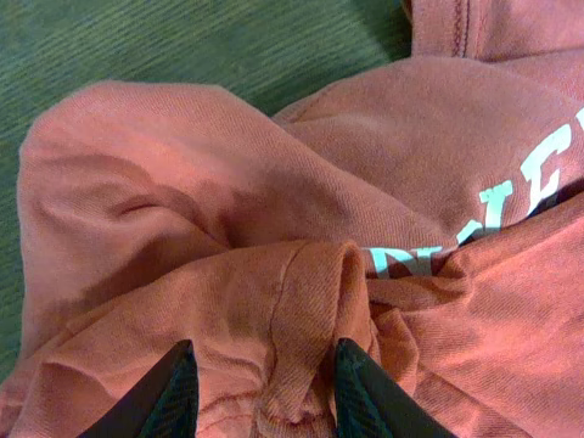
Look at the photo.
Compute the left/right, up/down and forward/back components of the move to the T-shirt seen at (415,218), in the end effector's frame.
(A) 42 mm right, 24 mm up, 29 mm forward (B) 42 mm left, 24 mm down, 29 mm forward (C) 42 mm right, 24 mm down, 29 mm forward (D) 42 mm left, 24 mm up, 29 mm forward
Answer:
(A)
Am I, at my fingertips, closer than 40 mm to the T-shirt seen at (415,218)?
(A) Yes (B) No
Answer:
(B)
